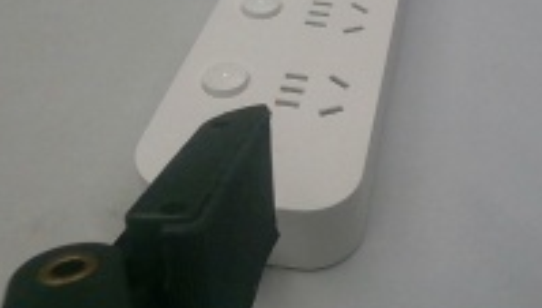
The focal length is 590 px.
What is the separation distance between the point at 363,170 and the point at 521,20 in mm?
144

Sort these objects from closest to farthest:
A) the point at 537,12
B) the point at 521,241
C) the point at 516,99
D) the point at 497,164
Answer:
the point at 521,241 < the point at 497,164 < the point at 516,99 < the point at 537,12

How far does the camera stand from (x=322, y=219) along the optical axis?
16.7cm

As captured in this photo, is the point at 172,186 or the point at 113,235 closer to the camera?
the point at 172,186

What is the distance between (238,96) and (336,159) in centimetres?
4.1

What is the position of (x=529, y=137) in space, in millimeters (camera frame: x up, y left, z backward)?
(6, -99, -215)

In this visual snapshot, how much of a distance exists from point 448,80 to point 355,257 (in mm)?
92

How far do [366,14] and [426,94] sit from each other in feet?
0.138

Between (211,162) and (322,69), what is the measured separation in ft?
0.395

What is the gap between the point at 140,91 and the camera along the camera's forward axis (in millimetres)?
243

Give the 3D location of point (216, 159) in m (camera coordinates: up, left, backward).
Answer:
(-0.001, 0.007, -0.085)

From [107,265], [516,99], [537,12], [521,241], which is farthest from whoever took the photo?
[537,12]

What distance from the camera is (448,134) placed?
218 millimetres

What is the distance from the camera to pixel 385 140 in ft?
0.717

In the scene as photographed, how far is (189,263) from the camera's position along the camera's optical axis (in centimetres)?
7.0

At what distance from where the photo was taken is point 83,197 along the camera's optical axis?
8.29 inches

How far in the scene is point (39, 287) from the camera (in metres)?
0.067

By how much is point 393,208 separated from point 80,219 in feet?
0.332

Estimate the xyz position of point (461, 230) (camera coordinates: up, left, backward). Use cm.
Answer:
(-2.6, -6.3, -19.2)

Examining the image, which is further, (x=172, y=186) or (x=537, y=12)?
(x=537, y=12)

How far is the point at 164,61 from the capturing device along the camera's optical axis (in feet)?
0.832

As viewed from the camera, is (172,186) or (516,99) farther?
(516,99)

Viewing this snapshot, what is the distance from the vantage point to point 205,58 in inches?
8.16
